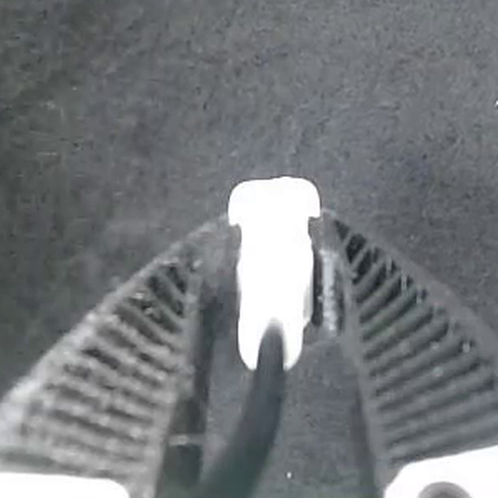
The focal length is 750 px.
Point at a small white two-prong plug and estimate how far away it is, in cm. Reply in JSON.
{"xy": [272, 268], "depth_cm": 11.8}
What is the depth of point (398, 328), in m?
0.101
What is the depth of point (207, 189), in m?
0.179
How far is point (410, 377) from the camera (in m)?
0.092
